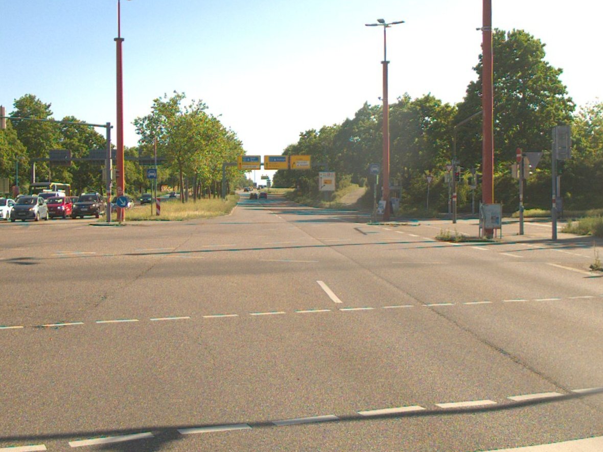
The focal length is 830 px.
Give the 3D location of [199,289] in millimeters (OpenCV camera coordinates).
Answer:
(-1702, 1013, 13684)

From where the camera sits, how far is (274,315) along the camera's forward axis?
11104 mm

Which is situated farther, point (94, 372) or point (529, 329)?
point (529, 329)

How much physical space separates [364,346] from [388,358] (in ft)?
2.85

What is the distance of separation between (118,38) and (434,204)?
3719 cm

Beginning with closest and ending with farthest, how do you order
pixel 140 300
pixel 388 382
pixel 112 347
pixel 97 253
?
pixel 388 382 → pixel 112 347 → pixel 140 300 → pixel 97 253

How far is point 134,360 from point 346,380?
2.11 m

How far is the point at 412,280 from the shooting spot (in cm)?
1588

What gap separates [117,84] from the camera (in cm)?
4696

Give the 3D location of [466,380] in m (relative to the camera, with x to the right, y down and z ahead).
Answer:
(1.43, 1.28, 7.32)

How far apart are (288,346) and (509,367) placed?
7.45ft

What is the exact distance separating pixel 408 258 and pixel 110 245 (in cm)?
962

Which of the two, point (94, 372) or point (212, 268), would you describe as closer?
point (94, 372)

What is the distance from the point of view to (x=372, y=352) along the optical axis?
8.50 m

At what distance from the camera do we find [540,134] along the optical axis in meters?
64.3

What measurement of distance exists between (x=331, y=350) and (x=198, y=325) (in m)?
2.14

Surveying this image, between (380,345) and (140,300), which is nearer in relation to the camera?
(380,345)

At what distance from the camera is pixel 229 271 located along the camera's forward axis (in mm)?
16981

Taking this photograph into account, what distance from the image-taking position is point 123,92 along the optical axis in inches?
1855

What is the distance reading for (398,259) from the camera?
20.6 m

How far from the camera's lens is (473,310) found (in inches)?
467

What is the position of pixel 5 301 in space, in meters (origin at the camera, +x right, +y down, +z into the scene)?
(-4.42, 1.08, 12.11)

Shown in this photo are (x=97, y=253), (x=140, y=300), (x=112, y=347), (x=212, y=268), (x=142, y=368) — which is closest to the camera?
(x=142, y=368)
